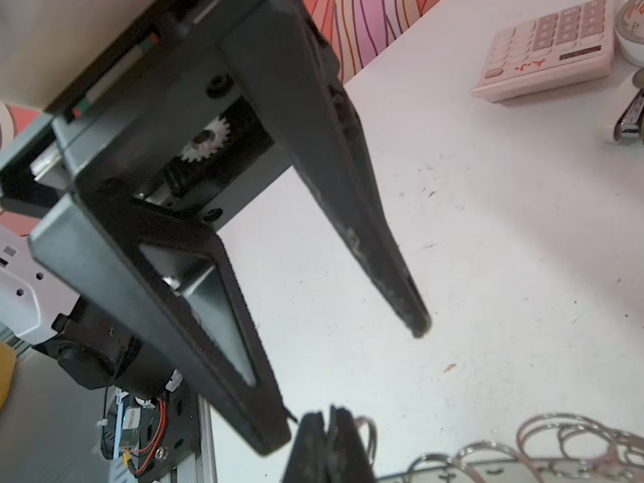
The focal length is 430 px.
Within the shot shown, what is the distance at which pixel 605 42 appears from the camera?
0.369 metres

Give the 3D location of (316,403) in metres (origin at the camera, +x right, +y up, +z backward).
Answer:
(-0.005, -0.123, -0.378)

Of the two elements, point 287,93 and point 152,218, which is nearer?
point 287,93

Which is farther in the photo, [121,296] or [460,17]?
[460,17]

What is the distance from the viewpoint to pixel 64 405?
1.950 feet

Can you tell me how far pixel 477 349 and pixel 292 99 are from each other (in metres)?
0.273

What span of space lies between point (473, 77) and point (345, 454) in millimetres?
493

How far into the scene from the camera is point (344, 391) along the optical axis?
0.367 m

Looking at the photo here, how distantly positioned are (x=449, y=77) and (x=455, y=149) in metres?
0.127

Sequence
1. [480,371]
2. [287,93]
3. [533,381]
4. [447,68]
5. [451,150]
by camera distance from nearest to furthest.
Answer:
[287,93]
[533,381]
[480,371]
[451,150]
[447,68]

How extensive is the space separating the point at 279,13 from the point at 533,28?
45.7cm

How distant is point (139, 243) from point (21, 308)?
322 mm

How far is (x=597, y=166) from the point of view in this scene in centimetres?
34.2

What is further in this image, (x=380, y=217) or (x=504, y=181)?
(x=504, y=181)

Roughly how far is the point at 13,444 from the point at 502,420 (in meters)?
0.635

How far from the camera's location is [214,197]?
15.1cm

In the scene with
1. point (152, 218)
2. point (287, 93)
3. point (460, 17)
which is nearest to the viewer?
point (287, 93)

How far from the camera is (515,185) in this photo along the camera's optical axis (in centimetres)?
37.8

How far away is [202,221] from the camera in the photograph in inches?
6.19

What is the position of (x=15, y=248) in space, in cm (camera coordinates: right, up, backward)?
(-25.8, -0.4, -36.7)

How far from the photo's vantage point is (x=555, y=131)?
38.3cm

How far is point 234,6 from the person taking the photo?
9.7 centimetres

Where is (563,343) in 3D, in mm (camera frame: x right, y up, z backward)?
(156, -60, -291)
